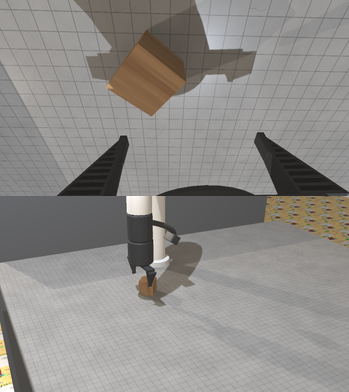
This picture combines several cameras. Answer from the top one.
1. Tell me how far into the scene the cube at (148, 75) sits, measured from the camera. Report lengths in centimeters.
That's 11.5 centimeters.
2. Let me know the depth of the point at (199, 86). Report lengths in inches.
I'd say 6.5 inches.
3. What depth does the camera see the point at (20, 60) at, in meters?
Approximately 0.150 meters.
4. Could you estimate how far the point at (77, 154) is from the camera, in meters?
Close to 0.219 meters.
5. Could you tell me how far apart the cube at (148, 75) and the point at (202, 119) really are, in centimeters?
About 9.6 centimeters.
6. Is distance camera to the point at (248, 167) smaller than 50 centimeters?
Yep.
